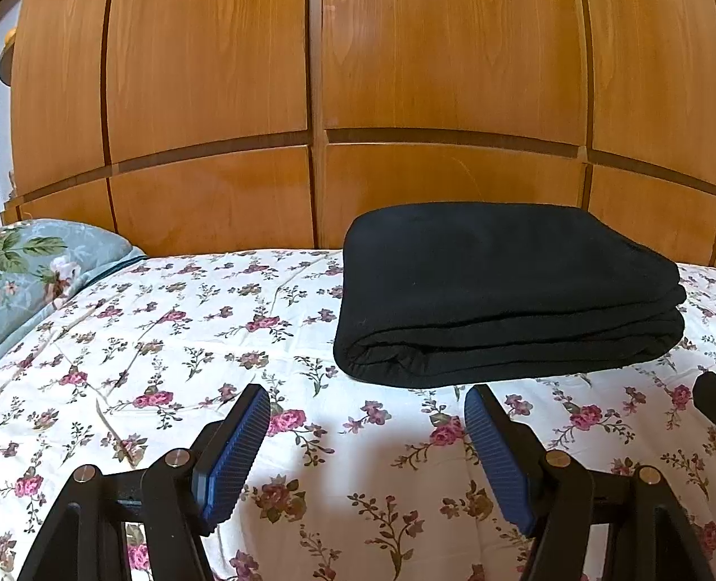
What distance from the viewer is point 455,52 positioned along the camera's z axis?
0.365 meters

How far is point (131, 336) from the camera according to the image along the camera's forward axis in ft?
0.884

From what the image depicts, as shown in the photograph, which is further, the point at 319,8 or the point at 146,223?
the point at 146,223

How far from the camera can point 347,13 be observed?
35.2cm

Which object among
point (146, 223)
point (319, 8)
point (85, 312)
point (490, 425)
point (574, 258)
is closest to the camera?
point (490, 425)

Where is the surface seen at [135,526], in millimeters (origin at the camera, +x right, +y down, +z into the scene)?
(-108, 112, 111)

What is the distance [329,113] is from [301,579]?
0.472 m

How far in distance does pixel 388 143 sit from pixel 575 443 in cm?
40.2

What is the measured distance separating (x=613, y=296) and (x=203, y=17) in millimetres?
597

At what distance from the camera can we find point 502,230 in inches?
11.85

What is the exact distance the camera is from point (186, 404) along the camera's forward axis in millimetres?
198

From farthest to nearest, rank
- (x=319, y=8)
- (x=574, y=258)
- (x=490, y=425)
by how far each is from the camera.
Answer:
(x=319, y=8), (x=574, y=258), (x=490, y=425)

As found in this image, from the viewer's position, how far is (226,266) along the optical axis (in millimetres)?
411

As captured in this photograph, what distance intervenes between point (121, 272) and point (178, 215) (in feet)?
0.436

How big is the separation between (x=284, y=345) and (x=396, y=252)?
0.113m

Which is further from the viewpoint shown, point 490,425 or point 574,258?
point 574,258

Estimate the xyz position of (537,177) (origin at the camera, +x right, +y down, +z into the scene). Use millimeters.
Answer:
(251, -160, 424)

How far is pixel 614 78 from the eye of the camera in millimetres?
335

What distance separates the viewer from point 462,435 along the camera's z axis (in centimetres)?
17.6

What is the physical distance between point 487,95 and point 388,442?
0.430 meters

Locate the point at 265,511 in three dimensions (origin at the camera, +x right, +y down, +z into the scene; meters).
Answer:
(-0.044, 0.102, 0.133)

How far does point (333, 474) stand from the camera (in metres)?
0.156

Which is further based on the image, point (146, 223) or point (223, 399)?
point (146, 223)
